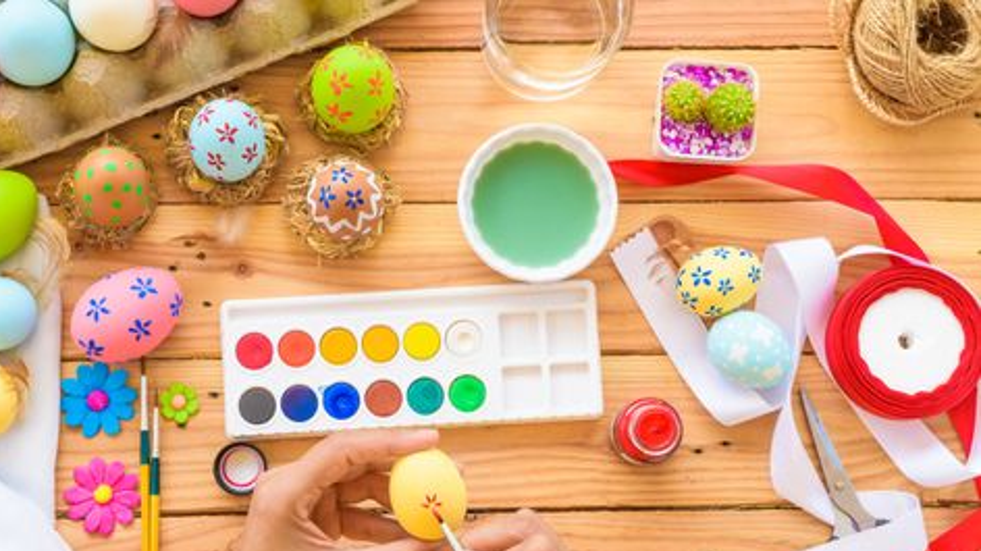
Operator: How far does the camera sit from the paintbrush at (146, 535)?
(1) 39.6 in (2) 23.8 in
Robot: 1
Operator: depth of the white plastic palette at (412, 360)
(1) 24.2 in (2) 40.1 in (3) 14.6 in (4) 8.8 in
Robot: 2
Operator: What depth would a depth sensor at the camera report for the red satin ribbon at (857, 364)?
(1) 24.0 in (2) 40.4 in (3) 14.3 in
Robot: 2
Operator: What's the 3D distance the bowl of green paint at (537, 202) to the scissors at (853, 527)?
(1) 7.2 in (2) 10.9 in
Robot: 2
